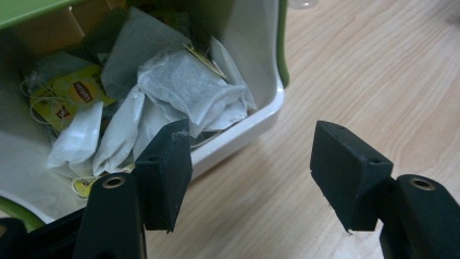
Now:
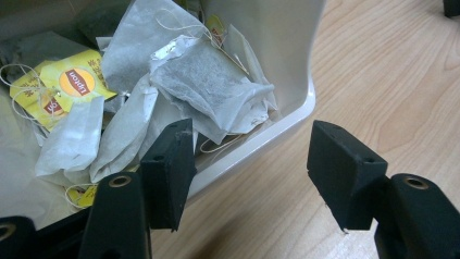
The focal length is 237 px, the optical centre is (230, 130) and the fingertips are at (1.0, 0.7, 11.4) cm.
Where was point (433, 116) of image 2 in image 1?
[458, 137]
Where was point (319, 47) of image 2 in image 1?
[332, 67]
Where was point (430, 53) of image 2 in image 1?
[451, 67]
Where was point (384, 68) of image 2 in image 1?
[402, 85]
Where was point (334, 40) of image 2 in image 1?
[348, 59]
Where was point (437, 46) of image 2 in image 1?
[458, 58]
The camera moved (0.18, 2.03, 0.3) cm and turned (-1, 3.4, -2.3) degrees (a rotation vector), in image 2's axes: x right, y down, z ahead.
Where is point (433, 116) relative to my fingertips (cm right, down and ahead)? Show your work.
Same point in image 1: (458, 137)
Lens distortion: small
Without the rotation = (458, 137) rotated by (1, -3.4, 2.3) degrees = (432, 141)
Shift in y = 141 - 116 = 25 px
Pixels from centre = 141 - 130 = 11 px
Depth = (focal length * move down - pixels from centre * move ahead) / shift = (237 * 2.03 - 11 * 0.3) / 25 = (481.11 - 3.3) / 25 = 477.81 / 25 = 19.1 cm
Right of the camera = (x - centre x) * depth / focal length = (433 - 230) * 19.1 / 237 = 16.4 cm
Down from the camera = (y - centre y) * depth / focal length = (116 - 130) * 19.1 / 237 = -1.1 cm
From the fingertips = (right, down, depth) - fingertips = (16.4, -1.1, 19.1) - (1.0, 0.7, 11.4) = (15.4, -1.8, 7.7) cm
If I closed now, would that point be between the fingertips? no
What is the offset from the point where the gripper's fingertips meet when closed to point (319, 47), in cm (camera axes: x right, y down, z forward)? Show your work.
Same point in image 1: (332, 67)
Lens distortion: small
Without the rotation = (332, 67) rotated by (1, -3.4, 2.3) degrees = (319, 68)
Shift in y = 68 - 47 = 21 px
Pixels from centre = 68 - 130 = -62 px
Depth = (focal length * move down - pixels from centre * move ahead) / shift = (237 * 2.03 - (-62) * 0.3) / 21 = (481.11 - (-18.6)) / 21 = 499.71 / 21 = 23.8 cm
Right of the camera = (x - centre x) * depth / focal length = (319 - 230) * 23.8 / 237 = 8.9 cm
Down from the camera = (y - centre y) * depth / focal length = (47 - 130) * 23.8 / 237 = -8.3 cm
From the fingertips = (right, down, depth) - fingertips = (8.9, -8.3, 23.8) - (1.0, 0.7, 11.4) = (7.9, -9.0, 12.4) cm
If I closed now, would that point be between the fingertips? no
